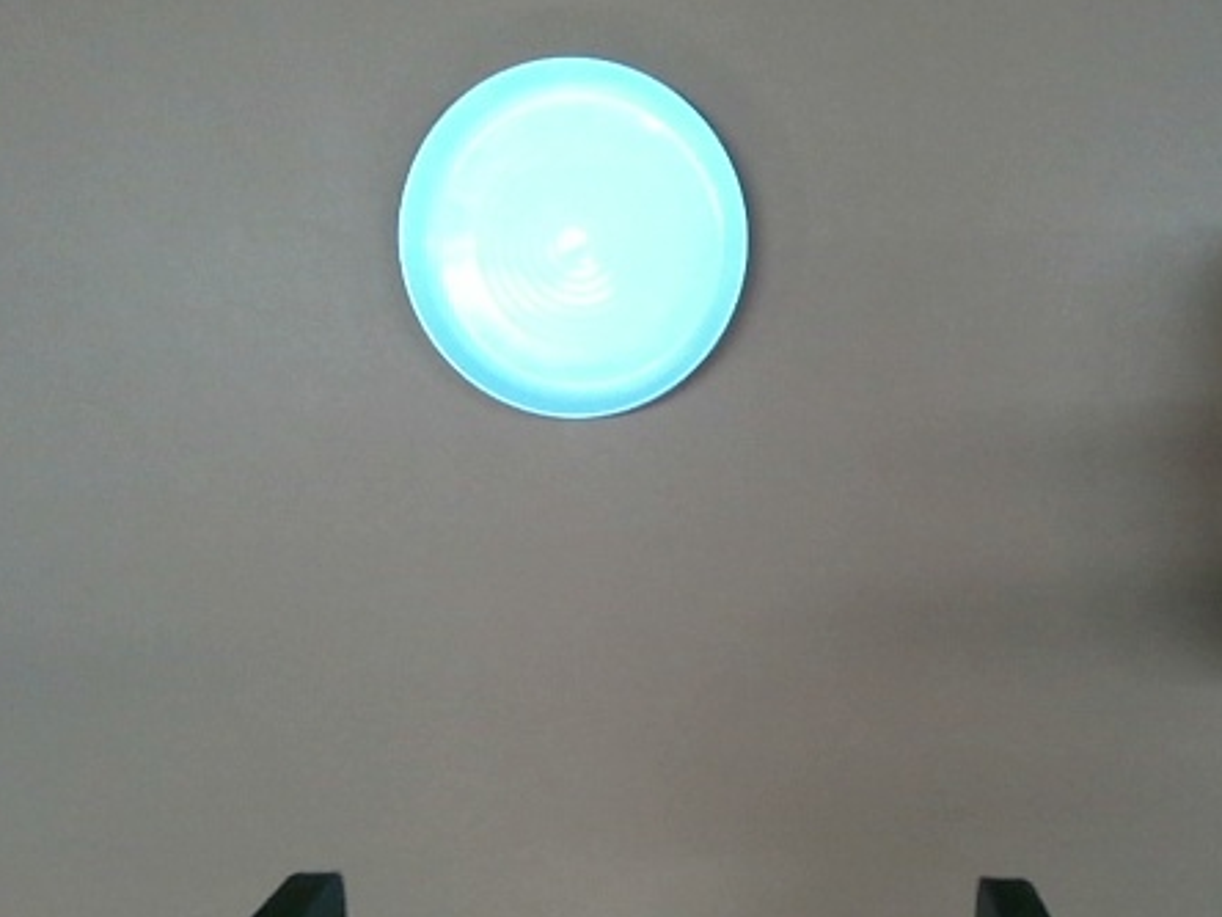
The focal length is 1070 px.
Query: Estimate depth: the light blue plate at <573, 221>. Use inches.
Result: Around 22.5 in
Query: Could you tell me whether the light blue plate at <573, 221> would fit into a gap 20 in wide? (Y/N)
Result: Y
